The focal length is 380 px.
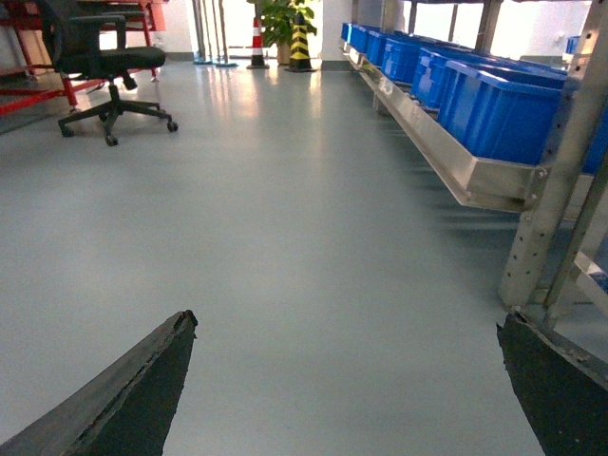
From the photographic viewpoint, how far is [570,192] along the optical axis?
0.756 metres

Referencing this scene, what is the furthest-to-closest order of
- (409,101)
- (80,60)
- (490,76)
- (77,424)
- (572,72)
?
(80,60) > (409,101) > (490,76) > (572,72) > (77,424)

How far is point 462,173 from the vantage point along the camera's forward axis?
2.763ft

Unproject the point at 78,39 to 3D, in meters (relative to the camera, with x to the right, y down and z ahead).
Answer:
(-1.197, -1.022, 1.967)

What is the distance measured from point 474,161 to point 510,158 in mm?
103

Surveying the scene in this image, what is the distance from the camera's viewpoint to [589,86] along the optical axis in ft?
2.148

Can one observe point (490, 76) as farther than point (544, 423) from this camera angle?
Yes

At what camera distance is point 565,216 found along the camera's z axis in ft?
2.824

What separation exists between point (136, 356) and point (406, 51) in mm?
1735

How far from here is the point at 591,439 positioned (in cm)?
7.1

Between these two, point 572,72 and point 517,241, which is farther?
point 517,241

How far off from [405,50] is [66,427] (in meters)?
1.752

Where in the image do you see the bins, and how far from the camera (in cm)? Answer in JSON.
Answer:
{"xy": [474, 90], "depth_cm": 87.7}

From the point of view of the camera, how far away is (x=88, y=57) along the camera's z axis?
191.2cm

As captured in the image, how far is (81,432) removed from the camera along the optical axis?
6.3 centimetres

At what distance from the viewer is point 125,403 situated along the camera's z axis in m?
0.073

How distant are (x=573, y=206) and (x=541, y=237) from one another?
119 mm

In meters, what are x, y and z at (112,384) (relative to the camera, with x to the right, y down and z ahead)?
(-0.038, 0.029, 0.073)
